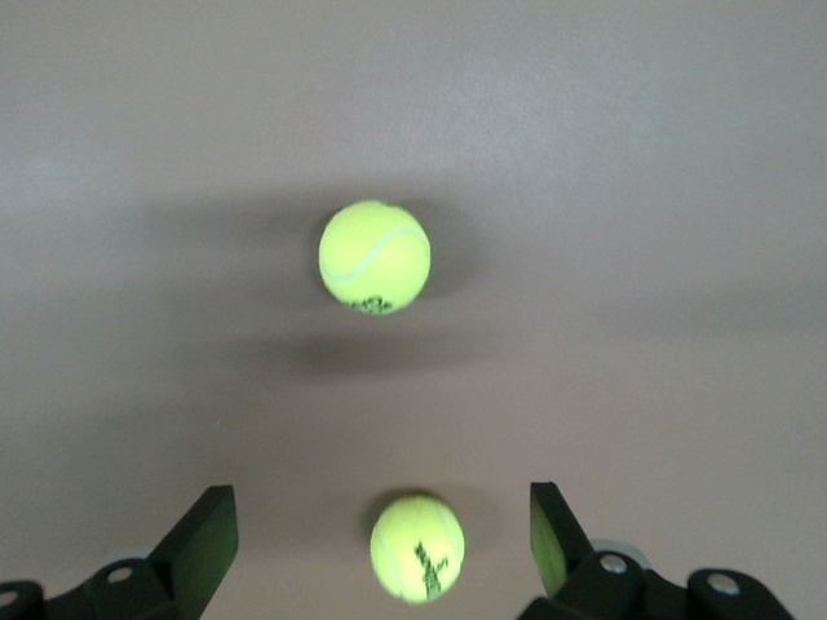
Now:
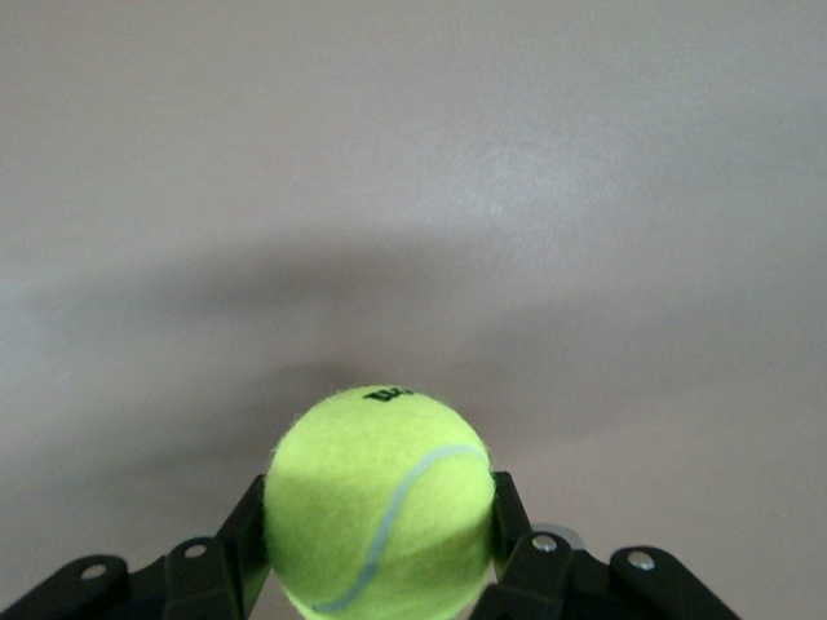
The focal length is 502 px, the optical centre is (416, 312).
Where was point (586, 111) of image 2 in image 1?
[538, 35]
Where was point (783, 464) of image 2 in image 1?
[639, 327]
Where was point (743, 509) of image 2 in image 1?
[605, 355]
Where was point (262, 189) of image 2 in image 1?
[293, 56]
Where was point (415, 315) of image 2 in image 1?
[391, 171]
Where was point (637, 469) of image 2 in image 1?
[534, 313]
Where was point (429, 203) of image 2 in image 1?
[413, 87]
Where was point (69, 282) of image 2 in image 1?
[142, 104]
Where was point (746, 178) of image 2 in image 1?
[648, 107]
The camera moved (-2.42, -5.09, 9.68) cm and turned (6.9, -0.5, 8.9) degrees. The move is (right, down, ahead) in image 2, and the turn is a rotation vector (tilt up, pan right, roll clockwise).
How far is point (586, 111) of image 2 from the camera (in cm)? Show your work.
Same point in image 1: (538, 35)
Lens distortion: small
With the camera's turn undone = (538, 35) rotated by (-6.9, 0.5, -8.9) degrees = (498, 94)
Disparity in x = 498 - 586 = -88 px
Pixels from centre = 498 - 416 = 82 px
Depth = (focal length * move right - pixels from centre * move ahead) / disparity = (502 * (-2.42) - 82 * 9.68) / (-88) = (-1214.84 - 793.76) / (-88) = -2008.6 / (-88) = 22.8 cm
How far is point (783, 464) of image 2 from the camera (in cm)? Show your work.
Same point in image 1: (639, 327)
Lens distortion: small
With the camera's turn undone = (639, 327) rotated by (-6.9, 0.5, -8.9) degrees = (650, 352)
Disparity in x = 650 - 783 = -133 px
Pixels from centre = 650 - 416 = 234 px
Depth = (focal length * move right - pixels from centre * move ahead) / disparity = (502 * (-2.42) - 234 * 9.68) / (-133) = (-1214.84 - 2265.12) / (-133) = -3479.96 / (-133) = 26.2 cm
